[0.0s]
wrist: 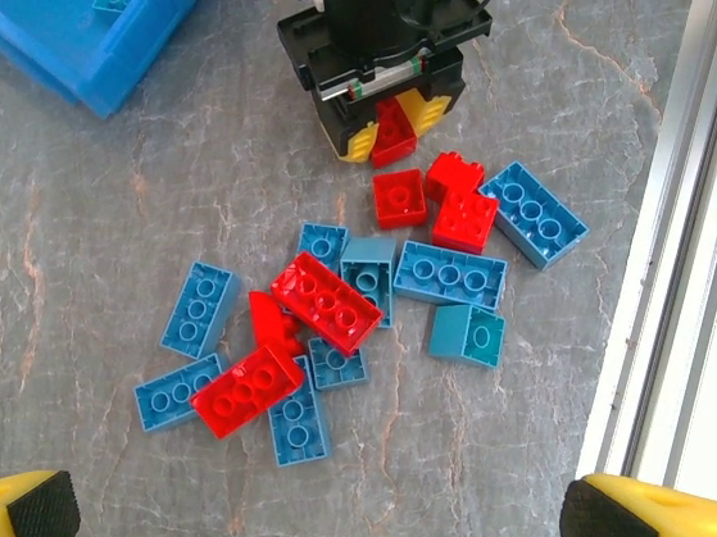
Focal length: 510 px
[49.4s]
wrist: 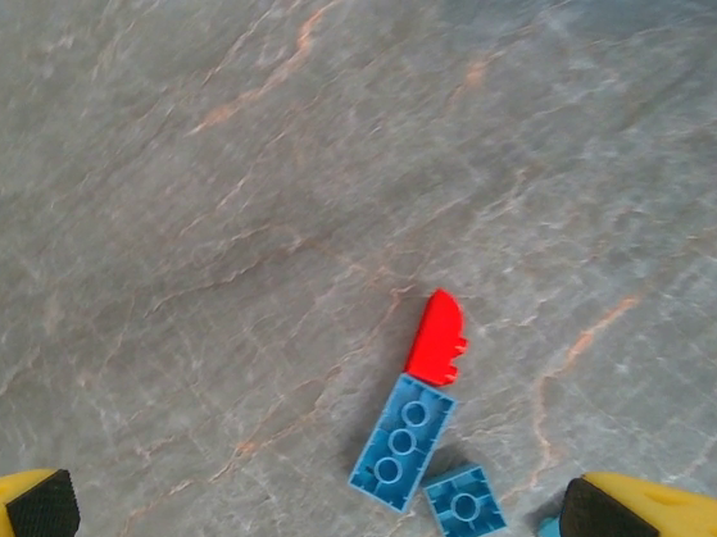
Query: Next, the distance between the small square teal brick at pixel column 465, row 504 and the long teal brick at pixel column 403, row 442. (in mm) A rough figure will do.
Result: Measured point to point, the small square teal brick at pixel column 465, row 504 and the long teal brick at pixel column 403, row 442 are 43 millimeters apart.
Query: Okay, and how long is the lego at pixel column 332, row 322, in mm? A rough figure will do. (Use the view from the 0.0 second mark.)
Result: The longest measurement of the lego at pixel column 332, row 322 is around 65 millimeters.
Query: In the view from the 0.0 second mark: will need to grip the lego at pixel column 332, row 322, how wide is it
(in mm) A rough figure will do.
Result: The width across the lego at pixel column 332, row 322 works out to 35 millimeters.
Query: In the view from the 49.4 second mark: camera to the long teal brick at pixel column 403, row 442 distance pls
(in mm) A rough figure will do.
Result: The depth of the long teal brick at pixel column 403, row 442 is 263 millimeters.
